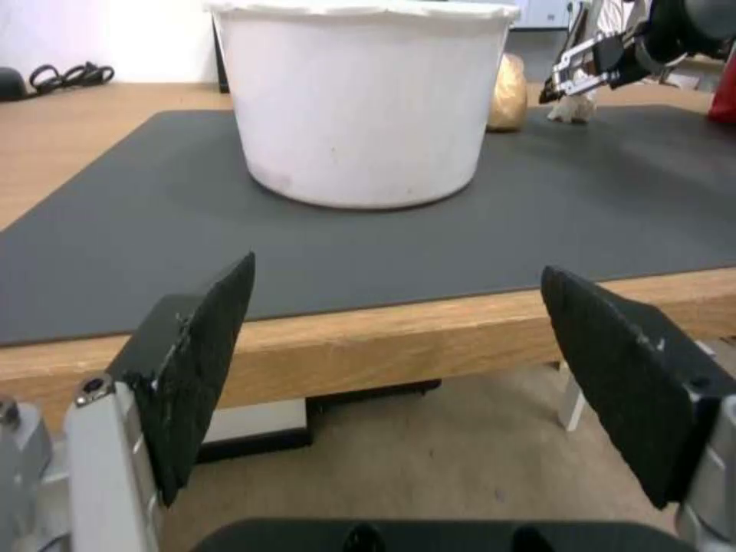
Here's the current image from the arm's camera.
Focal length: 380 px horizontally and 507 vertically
what is distance of the bowl at (360, 100) to the camera
Report lengths in cm. Roughly is fine. Just the number.
Answer: 22
what is distance of the point at (643, 471) to the camera
Report lengths in cm. Roughly is fine. Just the number.
Answer: 8
what is distance of the point at (154, 409) to the camera
Report lengths in cm. Roughly is fine. Just the number.
Answer: 8
what is distance of the point at (604, 401) to the camera
Report lengths in cm. Roughly is fine. Just the number.
Answer: 10
what is distance of the point at (657, 225) to the camera
Report lengths in cm. Roughly is fine. Just the number.
Answer: 25
